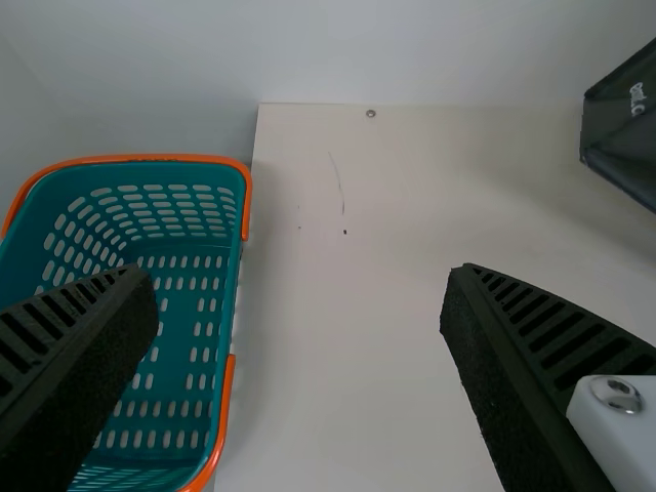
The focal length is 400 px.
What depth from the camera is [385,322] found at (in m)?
0.452

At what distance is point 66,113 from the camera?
0.631 m

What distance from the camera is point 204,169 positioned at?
51.5cm

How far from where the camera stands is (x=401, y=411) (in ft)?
1.340

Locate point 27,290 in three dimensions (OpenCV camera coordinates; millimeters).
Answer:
(-337, 57, 443)

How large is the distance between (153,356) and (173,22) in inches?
17.49

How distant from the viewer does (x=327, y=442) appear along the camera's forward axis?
0.394m

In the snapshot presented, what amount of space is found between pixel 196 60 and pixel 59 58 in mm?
189

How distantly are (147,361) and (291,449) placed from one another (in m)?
0.271

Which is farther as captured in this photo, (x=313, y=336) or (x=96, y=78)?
(x=96, y=78)

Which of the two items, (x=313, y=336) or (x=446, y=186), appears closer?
(x=313, y=336)

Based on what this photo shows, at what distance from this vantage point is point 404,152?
56.7 cm

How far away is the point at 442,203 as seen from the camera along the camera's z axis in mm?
527

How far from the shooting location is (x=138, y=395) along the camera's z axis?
0.523m

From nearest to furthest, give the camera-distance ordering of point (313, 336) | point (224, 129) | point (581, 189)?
1. point (313, 336)
2. point (581, 189)
3. point (224, 129)

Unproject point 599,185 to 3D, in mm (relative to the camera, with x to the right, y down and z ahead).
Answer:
(371, -75, 543)

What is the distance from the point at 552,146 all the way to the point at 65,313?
2.090 feet

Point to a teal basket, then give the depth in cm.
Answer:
[210, 306], 60.0 cm
